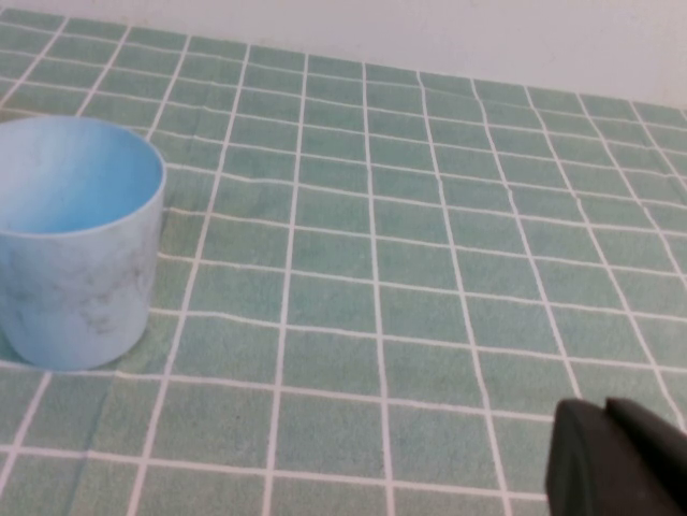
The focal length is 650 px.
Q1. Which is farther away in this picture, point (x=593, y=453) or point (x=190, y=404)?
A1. point (x=190, y=404)

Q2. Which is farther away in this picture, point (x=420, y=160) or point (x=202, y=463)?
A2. point (x=420, y=160)

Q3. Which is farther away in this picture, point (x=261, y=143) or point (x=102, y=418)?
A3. point (x=261, y=143)

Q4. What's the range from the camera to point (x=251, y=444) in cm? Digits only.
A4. 27.1

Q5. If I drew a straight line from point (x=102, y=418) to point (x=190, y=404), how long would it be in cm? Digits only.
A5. 3.5

